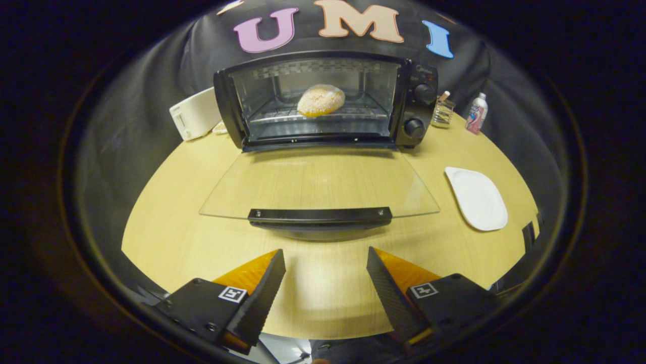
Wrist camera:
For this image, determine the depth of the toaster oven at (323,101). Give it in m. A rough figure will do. About 0.19 m.
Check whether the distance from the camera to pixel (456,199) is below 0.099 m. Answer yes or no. No.
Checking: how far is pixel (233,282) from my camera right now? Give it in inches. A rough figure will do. About 3 in.
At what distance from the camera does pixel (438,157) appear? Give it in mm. About 270 mm.
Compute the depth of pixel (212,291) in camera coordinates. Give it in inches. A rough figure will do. About 2 in.
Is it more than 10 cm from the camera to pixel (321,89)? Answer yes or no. Yes.
